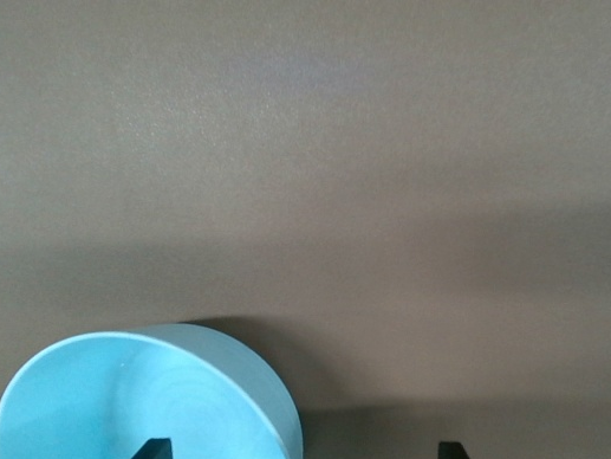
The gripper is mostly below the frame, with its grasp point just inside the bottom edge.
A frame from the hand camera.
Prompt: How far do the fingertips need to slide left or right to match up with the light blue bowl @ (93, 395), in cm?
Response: 10 cm to the left to line up with the light blue bowl @ (93, 395).

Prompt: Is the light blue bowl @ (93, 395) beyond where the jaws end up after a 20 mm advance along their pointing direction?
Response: yes

